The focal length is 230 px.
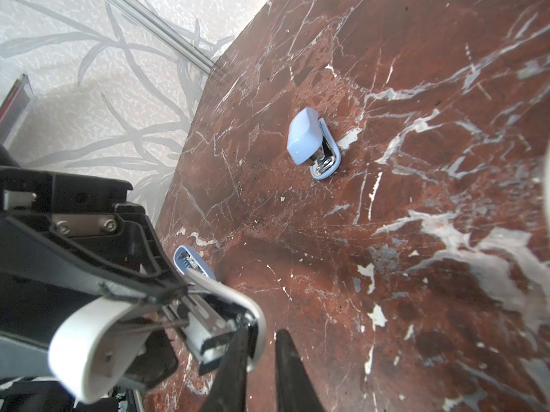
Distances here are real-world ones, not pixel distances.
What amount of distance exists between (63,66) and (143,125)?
0.657ft

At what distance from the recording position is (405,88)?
17.1 cm

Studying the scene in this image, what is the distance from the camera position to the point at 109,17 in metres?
0.581

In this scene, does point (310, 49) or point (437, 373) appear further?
point (310, 49)

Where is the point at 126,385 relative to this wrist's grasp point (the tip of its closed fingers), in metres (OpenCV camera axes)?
(-0.047, 0.011, -0.012)

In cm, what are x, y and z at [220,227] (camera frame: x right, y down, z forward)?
(-7.6, 2.7, 31.3)

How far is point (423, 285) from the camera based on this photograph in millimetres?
124

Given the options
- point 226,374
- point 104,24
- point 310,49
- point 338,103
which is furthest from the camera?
point 104,24

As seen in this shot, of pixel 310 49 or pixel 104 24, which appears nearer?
pixel 310 49

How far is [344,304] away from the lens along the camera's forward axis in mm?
151

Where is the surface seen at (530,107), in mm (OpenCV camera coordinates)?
(119, -43, 118)

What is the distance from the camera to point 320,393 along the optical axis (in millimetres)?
143

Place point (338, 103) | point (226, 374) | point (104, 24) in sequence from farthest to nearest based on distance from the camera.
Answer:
point (104, 24), point (338, 103), point (226, 374)

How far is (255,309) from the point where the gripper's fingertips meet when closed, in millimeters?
11

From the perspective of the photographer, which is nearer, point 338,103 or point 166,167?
point 338,103

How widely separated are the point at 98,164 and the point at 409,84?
0.678 meters

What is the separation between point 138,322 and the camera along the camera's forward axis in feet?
0.280

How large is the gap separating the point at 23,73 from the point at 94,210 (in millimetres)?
519

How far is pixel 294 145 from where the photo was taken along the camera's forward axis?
0.180 m

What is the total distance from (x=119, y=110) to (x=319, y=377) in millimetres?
718

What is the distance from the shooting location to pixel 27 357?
87 millimetres

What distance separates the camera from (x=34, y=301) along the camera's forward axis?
3.98 inches

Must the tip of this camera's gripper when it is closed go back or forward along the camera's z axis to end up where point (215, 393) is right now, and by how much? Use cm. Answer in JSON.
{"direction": "back", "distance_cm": 3.3}

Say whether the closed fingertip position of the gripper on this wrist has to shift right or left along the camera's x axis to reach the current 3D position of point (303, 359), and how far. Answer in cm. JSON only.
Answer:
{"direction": "right", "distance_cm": 2.7}

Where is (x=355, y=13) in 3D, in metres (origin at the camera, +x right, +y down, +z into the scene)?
(0.080, -0.183, 0.244)

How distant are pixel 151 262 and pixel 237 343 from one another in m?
0.054

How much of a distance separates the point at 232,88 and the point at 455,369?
1.628 ft
